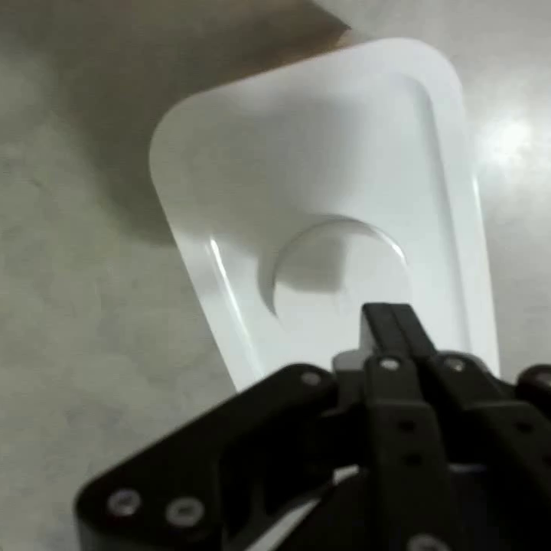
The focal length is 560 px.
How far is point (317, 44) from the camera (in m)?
0.320
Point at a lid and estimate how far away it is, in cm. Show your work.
Pixel: (298, 168)
Edge pixels: (176, 242), (479, 200)
Span in pixels = √((479 - 176)² + (242 - 200)²) = 306 px
True span ≈ 10.2 cm
Depth = focal length · true span / span in pixels = 560 · 10.2 / 306 = 18.7 cm
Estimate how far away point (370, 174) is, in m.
0.182
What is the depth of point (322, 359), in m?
0.211
